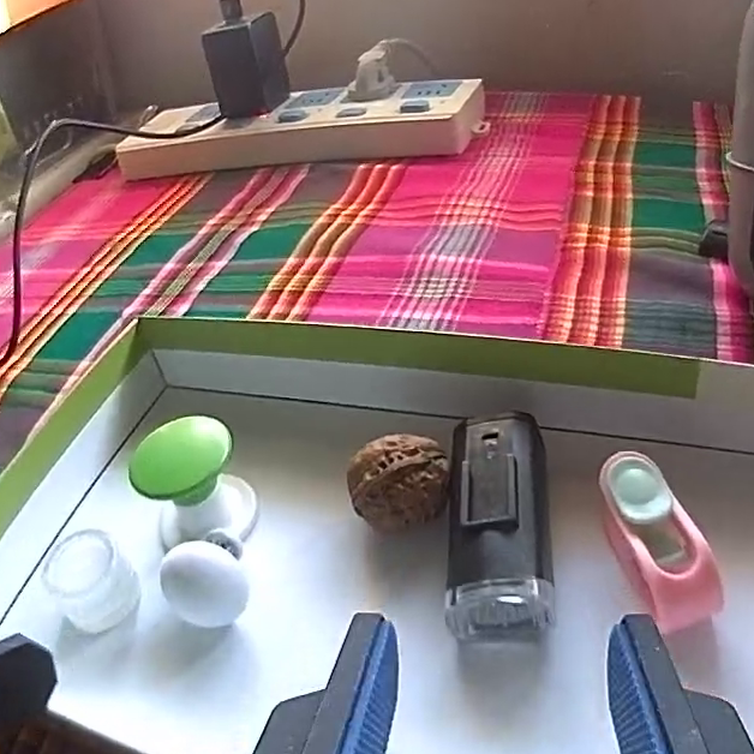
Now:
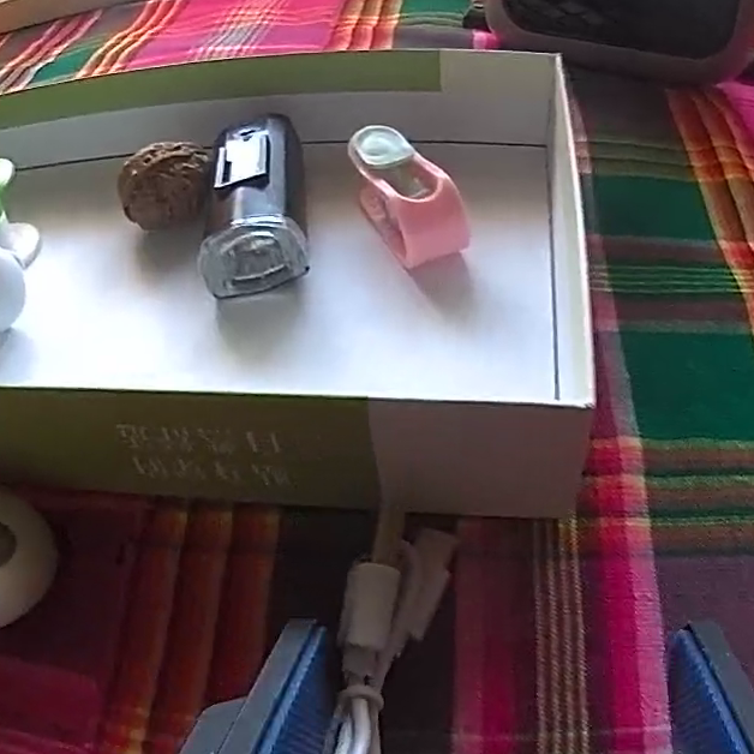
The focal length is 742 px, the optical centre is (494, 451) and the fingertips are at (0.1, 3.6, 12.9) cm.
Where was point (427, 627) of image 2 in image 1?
out of view
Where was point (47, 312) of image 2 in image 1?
[268, 607]
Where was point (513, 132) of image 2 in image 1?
out of view
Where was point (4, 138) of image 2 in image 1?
[213, 363]
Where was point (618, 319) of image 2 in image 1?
out of view
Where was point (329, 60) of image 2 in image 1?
[574, 340]
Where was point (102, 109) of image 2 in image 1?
[323, 357]
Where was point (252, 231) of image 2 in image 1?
[501, 592]
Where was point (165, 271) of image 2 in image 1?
[398, 583]
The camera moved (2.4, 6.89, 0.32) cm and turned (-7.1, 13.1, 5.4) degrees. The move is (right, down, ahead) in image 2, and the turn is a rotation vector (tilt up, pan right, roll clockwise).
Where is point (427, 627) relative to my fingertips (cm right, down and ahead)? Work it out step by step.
Match in image 1: out of view, so can't triangulate
Depth by eye: about 13.6 cm
Right of the camera = (x - centre x) * depth / focal length = (427 - 494) * 13.6 / 742 = -1.2 cm
Down from the camera = (y - centre y) * depth / focal length = (627 - 451) * 13.6 / 742 = 3.2 cm
From the fingertips = (right, down, depth) - fingertips = (-1.2, 3.2, 13.6) - (0.1, 3.6, 12.9) = (-1.3, -0.4, 0.7) cm
Between the fingers? maybe
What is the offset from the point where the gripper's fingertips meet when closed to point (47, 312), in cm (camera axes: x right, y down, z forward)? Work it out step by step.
Match in image 1: (268, 607)
Lens distortion: too large to triangulate
Depth by eye: about 18.2 cm
Right of the camera: about -12.8 cm
Down from the camera: about -4.0 cm
From the fingertips = (right, down, depth) - fingertips = (-12.8, -4.0, 18.2) - (0.1, 3.6, 12.9) = (-12.9, -7.6, 5.3) cm
Between the fingers? no
